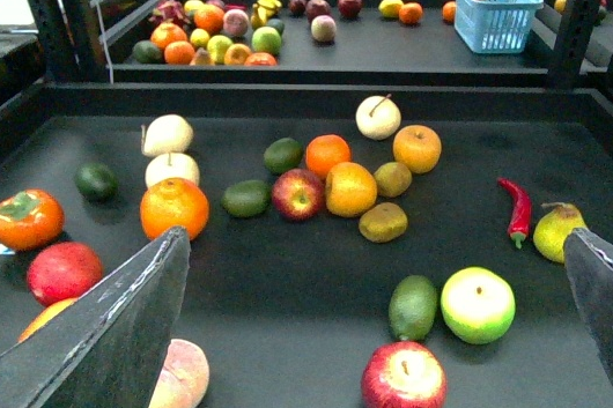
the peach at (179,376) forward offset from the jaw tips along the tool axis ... 19.2 cm
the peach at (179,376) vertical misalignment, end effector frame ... Down by 34.8 cm
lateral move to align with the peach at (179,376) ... Left by 15.9 cm
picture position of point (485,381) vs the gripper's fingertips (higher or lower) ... Lower
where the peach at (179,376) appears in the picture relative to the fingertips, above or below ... Below
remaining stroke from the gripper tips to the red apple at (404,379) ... 18.7 cm
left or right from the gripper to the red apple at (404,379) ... Right
